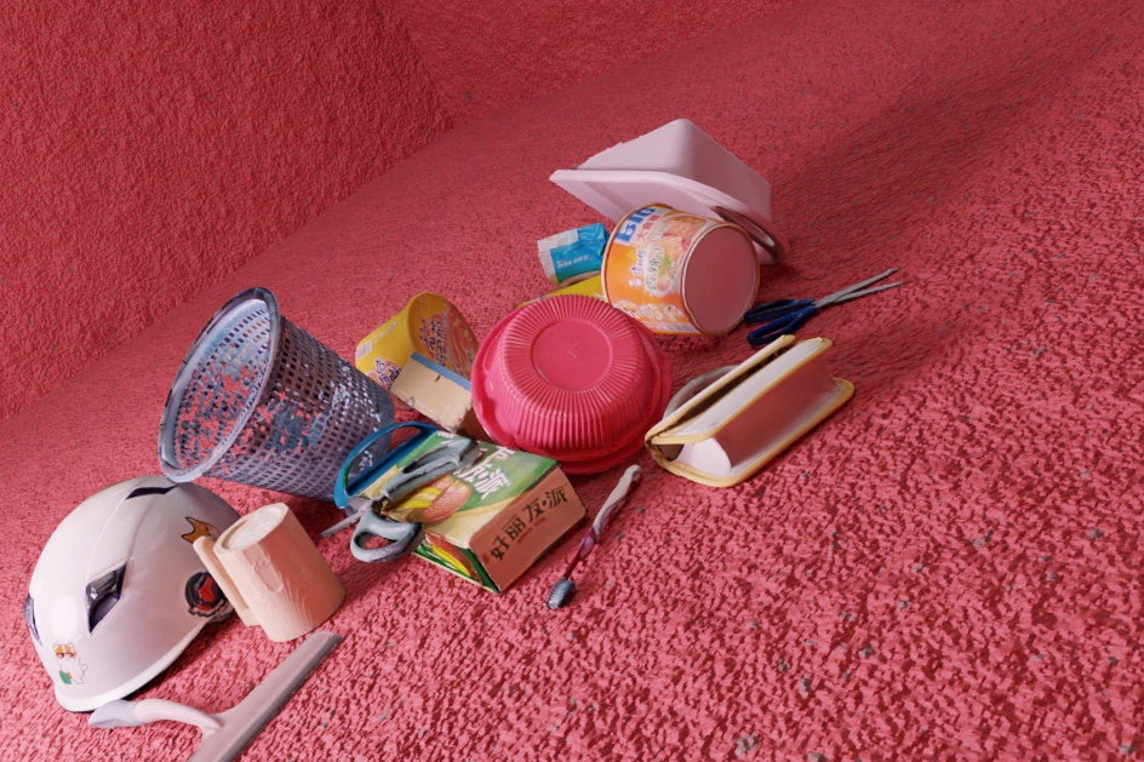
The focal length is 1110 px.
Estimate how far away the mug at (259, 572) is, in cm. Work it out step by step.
Opposite edges: (237, 520), (312, 631)
Actual size parallel to the image plane: about 12.7 cm
Size in pixels = sqrt((312 - 237)^2 + (631 - 520)^2) = 134 px
Distance from the camera = focal length * actual size / size in pixels = 1110 * 12.7 / 134 = 105.2 cm
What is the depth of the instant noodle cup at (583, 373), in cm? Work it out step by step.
Opposite edges: (469, 384), (672, 384)
Actual size parallel to the image plane: about 19.1 cm
Size in pixels = 672 - 469 = 203 px
Distance from the camera = focal length * actual size / size in pixels = 1110 * 19.1 / 203 = 104.4 cm
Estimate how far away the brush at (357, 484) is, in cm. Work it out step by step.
Opposite edges: (337, 507), (426, 422)
Actual size parallel to the image plane: about 13.4 cm
Size in pixels = sqrt((426 - 337)^2 + (507 - 422)^2) = 123 px
Distance from the camera = focal length * actual size / size in pixels = 1110 * 13.4 / 123 = 120.9 cm
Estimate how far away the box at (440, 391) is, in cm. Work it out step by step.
Opposite edges: (394, 380), (492, 439)
Actual size parallel to the image plane: about 12.4 cm
Size in pixels = sqrt((492 - 394)^2 + (439 - 380)^2) = 114 px
Distance from the camera = focal length * actual size / size in pixels = 1110 * 12.4 / 114 = 120.7 cm
